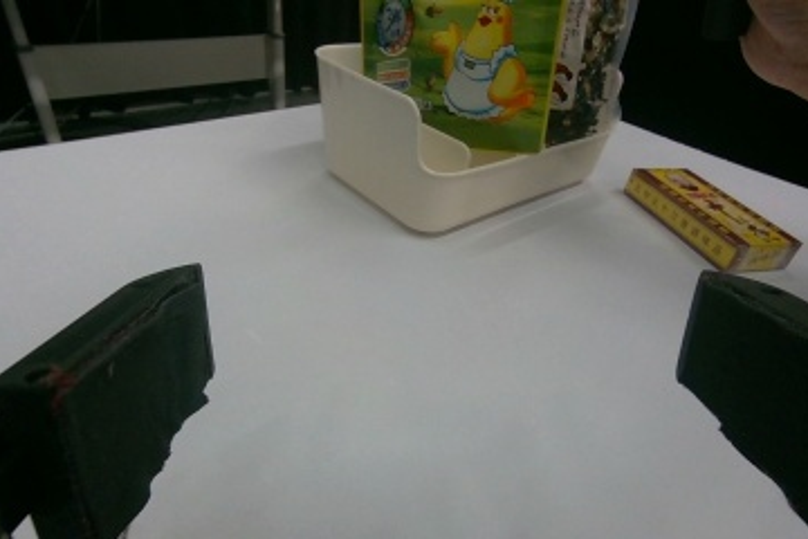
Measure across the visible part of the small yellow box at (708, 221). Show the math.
Physical size ≈ 13.0 cm
Opposite edges: (631, 172), (780, 268)
Size in pixels = √((780 − 631)² + (268 − 172)²) = 177 px
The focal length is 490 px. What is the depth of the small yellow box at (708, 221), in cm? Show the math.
Depth = focal length × physical size / size in pixels = 490 × 13.0 / 177 = 36.0 cm
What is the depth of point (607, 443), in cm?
21.4
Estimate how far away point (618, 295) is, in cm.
30.5
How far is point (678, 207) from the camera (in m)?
0.375
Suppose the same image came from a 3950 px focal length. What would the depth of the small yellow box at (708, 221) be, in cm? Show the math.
Depth = focal length × physical size / size in pixels = 3950 × 13.0 / 177 = 290.1 cm
